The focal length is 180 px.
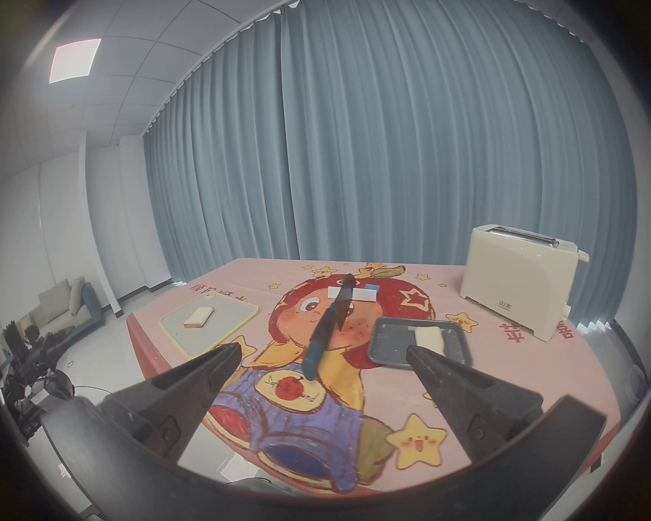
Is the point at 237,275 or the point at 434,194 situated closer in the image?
the point at 237,275

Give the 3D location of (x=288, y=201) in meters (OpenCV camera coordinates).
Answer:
(-0.260, -0.413, 1.187)

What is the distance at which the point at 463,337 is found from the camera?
0.23 metres

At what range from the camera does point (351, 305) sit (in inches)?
15.04

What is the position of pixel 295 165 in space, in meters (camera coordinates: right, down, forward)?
(-0.198, -0.624, 1.061)

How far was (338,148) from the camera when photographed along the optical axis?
99.1 cm

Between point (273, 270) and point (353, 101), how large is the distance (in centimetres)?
105.0

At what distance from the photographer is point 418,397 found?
167 millimetres

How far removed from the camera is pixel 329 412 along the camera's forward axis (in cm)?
16.9

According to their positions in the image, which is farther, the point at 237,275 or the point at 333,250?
the point at 333,250

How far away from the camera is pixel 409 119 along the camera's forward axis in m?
0.74

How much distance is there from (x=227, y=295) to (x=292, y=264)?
0.27m

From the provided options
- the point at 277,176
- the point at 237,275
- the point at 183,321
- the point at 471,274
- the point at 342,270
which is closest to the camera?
the point at 471,274

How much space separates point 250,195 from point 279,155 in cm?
43.6

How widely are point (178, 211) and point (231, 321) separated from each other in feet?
7.91

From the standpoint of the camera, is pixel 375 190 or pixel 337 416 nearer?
pixel 337 416

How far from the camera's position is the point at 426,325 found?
0.28 metres

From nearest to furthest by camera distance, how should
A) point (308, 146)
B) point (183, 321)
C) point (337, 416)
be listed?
point (337, 416)
point (183, 321)
point (308, 146)

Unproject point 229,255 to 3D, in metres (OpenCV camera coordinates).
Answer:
(-0.998, -0.052, 1.697)

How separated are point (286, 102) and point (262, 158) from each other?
0.43 meters

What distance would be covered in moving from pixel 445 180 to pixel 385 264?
0.68m

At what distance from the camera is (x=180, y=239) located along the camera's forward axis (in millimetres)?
2045

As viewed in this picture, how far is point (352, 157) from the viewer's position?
0.93 metres
